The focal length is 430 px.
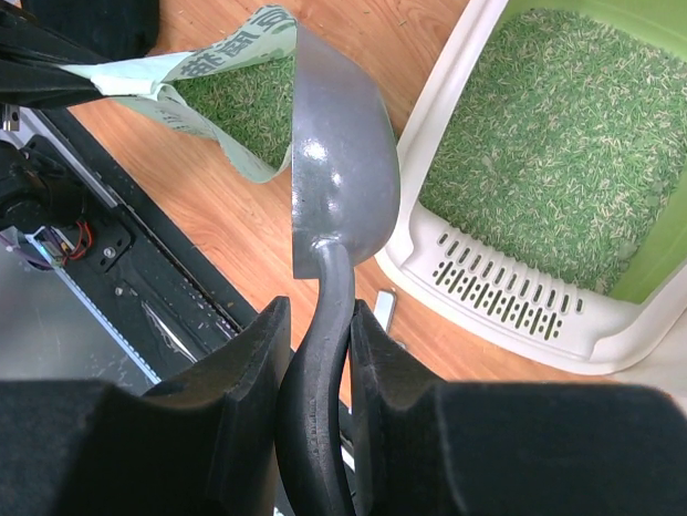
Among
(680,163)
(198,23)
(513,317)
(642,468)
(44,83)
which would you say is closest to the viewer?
(642,468)

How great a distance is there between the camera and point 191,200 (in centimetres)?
53.2

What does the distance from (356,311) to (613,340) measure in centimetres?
32.5

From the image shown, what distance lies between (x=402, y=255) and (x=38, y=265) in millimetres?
500

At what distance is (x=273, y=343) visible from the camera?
0.106m

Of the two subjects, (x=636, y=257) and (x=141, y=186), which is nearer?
(x=636, y=257)

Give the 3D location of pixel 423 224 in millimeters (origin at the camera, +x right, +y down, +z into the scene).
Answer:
(73, -31, 395)

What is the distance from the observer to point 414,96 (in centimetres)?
48.0

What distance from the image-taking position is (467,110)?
0.458 metres

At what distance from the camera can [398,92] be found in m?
0.483

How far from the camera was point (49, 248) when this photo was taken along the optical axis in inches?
22.40

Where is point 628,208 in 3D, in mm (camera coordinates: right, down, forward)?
(291, -50, 437)

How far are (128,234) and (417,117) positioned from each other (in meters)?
0.384

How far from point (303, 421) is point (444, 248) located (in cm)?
31.6

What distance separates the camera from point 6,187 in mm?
418

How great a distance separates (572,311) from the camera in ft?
1.242

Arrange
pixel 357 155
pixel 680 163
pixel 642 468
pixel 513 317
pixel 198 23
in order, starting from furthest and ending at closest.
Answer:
pixel 198 23 > pixel 680 163 > pixel 513 317 > pixel 357 155 > pixel 642 468

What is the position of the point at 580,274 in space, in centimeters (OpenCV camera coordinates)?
(24.7, 1.7, 45.0)

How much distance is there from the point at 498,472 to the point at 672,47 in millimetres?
554

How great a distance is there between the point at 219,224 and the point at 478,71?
1.124ft

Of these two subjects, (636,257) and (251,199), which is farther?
(251,199)

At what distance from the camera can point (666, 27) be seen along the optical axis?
0.415 meters
